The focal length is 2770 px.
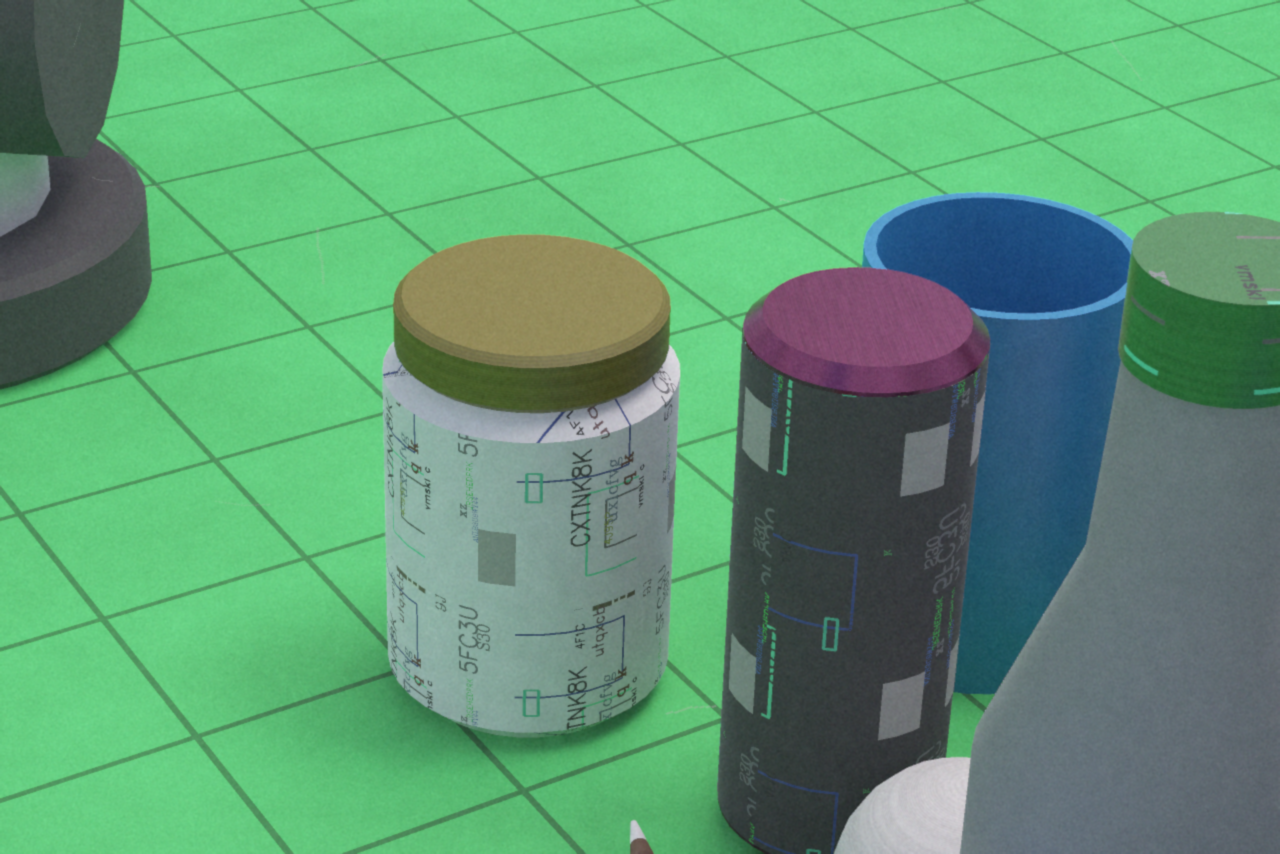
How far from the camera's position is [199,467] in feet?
2.579

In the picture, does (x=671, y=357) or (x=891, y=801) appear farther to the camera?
(x=671, y=357)

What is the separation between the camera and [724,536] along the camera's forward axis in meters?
0.763

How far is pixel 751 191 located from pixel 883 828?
41.1 cm

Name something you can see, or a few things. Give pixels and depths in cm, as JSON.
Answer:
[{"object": "jar", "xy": [529, 483], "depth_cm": 63.7}]

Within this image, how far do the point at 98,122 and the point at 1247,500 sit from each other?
51.2 cm

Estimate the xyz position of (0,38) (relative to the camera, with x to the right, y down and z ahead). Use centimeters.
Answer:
(-17.6, -10.7, 76.3)

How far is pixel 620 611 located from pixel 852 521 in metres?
0.096

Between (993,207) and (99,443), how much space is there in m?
0.268

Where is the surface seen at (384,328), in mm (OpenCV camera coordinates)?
(-79, -31, 860)

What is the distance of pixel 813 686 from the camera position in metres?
0.610

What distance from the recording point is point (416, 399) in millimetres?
643

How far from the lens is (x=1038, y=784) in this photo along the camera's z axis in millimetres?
433

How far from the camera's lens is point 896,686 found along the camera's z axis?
2.005 feet

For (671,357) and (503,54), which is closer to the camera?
(671,357)

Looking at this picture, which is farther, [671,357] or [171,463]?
[171,463]

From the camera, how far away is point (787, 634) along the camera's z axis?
1.990ft

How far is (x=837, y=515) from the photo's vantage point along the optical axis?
58.7 cm
